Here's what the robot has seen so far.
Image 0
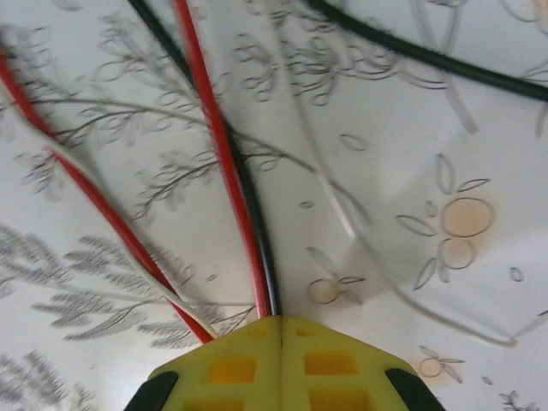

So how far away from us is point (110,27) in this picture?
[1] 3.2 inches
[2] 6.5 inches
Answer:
1
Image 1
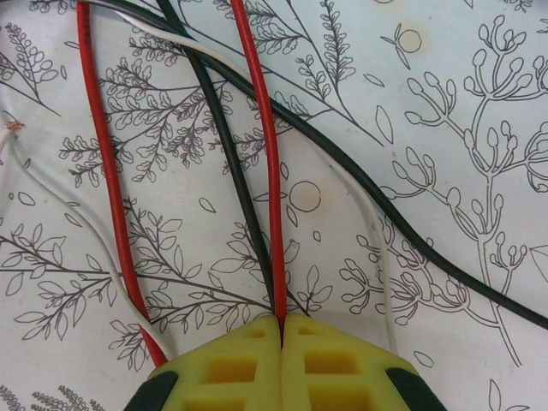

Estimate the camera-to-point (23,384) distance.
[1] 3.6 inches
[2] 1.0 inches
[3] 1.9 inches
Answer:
1
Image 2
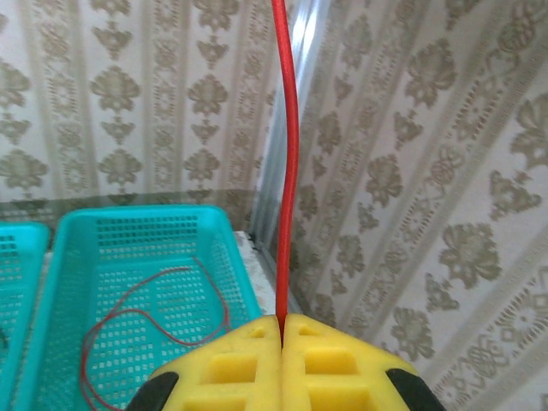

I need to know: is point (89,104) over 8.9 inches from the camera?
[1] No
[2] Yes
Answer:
2
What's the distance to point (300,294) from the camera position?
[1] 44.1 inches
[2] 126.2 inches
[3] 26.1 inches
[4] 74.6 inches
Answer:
3
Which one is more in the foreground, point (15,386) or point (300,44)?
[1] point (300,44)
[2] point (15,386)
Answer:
2
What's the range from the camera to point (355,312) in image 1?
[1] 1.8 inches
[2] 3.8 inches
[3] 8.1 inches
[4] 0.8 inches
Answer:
2
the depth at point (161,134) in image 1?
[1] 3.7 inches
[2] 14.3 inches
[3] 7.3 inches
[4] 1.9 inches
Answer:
1
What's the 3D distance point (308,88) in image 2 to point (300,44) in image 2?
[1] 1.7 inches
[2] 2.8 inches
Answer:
2
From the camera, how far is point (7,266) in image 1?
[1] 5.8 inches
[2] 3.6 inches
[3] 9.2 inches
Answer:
2
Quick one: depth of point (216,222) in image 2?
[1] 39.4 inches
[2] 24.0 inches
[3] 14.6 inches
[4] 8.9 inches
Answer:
2
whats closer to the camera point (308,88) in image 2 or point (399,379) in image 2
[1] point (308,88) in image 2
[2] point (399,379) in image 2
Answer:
2
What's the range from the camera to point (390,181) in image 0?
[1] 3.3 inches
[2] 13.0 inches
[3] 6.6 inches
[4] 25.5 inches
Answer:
1
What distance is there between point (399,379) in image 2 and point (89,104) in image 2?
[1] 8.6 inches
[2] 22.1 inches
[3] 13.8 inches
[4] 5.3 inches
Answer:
2
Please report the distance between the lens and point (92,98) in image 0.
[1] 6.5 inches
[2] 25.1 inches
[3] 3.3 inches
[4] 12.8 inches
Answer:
3
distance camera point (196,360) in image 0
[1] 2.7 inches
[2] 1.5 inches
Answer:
1
